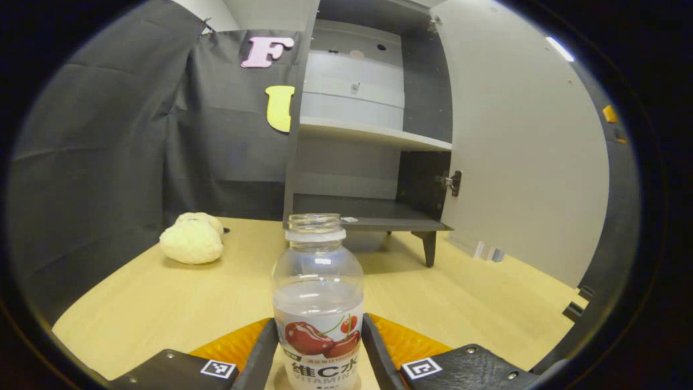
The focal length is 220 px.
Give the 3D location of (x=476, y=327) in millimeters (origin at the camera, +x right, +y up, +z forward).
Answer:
(248, -260, 257)

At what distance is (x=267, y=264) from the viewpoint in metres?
0.443

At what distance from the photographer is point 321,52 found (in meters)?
0.584

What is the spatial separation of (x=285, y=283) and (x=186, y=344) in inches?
9.52

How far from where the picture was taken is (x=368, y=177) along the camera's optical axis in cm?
66.1

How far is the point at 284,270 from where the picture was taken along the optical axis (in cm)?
12.2

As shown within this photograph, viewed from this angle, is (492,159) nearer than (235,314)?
No

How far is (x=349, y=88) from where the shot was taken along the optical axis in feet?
2.098

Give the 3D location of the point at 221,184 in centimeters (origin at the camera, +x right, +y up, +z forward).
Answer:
(-58.3, 6.5, 87.1)

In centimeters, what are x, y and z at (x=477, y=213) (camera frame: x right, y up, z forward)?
(26.1, -3.6, 36.1)

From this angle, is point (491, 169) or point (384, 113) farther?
point (384, 113)

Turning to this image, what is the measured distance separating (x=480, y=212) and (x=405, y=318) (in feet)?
0.851

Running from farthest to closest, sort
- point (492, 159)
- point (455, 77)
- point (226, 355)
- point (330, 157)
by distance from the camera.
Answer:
1. point (330, 157)
2. point (455, 77)
3. point (492, 159)
4. point (226, 355)

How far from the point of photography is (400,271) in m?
0.465

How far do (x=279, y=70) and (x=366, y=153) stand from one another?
82.4 cm

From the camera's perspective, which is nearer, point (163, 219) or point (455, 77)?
point (455, 77)

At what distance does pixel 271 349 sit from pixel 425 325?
289mm

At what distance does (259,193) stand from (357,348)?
91.5cm

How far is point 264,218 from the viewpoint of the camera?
3.081ft

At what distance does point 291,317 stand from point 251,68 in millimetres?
1268

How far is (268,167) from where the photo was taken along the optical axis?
93.2cm

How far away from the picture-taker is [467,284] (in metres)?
0.412

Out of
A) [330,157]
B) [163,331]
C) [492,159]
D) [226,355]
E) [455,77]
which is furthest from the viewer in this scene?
[330,157]
